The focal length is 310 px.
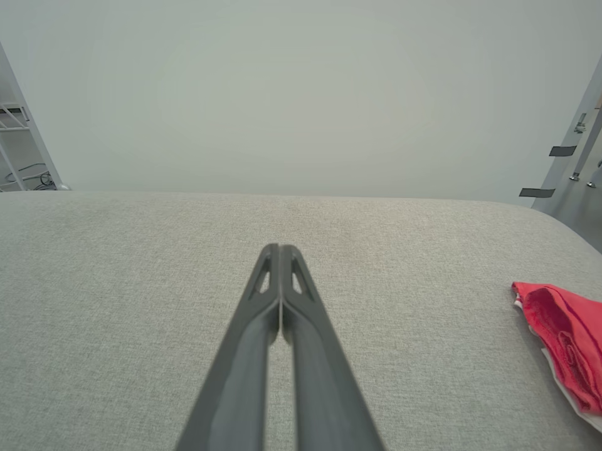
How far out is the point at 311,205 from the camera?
0.476 metres

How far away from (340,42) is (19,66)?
0.706 m

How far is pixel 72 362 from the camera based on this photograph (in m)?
0.240

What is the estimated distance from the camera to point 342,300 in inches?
12.05

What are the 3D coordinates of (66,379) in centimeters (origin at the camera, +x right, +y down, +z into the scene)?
(-19.0, 12.6, 22.9)

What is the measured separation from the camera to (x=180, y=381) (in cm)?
23.5

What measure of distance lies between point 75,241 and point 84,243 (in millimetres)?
17

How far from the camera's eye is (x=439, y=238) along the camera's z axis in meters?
0.403

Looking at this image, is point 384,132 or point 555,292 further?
point 384,132

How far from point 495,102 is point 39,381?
0.766 m

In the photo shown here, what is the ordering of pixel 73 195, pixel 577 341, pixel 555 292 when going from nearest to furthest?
1. pixel 577 341
2. pixel 555 292
3. pixel 73 195

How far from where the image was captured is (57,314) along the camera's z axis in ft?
0.909

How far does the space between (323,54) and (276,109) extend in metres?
0.135

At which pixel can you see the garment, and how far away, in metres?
(597, 353), 0.234 metres

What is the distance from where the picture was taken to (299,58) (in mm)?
573

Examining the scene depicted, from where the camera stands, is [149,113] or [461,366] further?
[149,113]

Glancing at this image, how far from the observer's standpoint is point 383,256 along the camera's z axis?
0.364 m

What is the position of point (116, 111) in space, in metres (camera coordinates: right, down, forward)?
(-0.418, -0.260, 0.660)
